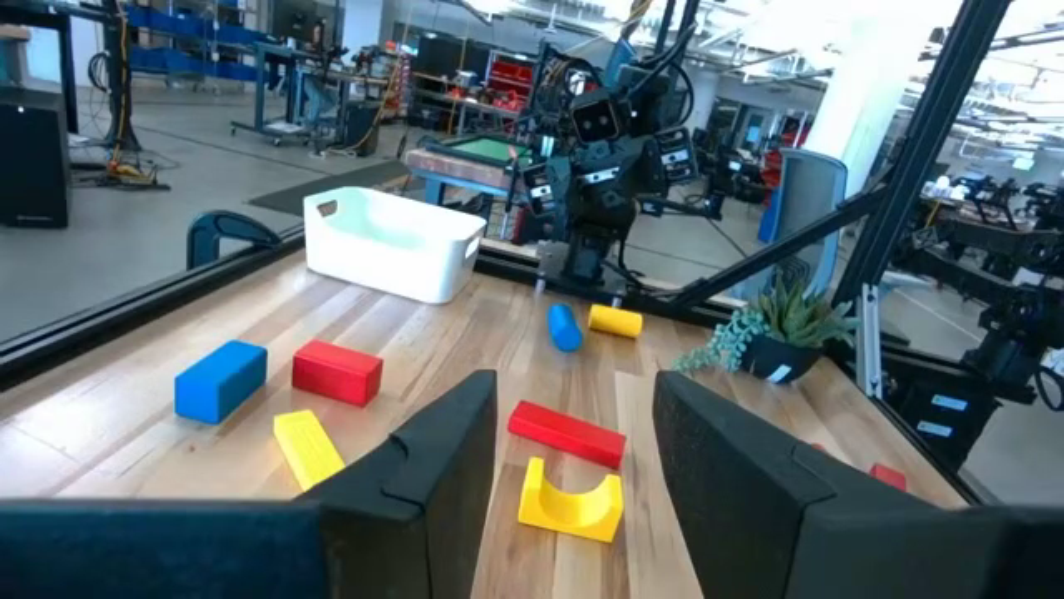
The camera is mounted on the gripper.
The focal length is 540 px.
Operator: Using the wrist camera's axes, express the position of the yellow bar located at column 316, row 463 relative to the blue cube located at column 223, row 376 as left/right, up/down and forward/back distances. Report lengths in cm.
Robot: 7.7 cm to the right, 4.8 cm down, 3.4 cm back
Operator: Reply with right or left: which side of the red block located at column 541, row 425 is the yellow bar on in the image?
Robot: Left
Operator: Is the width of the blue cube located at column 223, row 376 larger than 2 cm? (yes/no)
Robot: Yes
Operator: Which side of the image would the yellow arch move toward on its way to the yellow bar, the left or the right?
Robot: Left
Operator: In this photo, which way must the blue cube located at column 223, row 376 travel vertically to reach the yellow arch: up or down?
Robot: Down
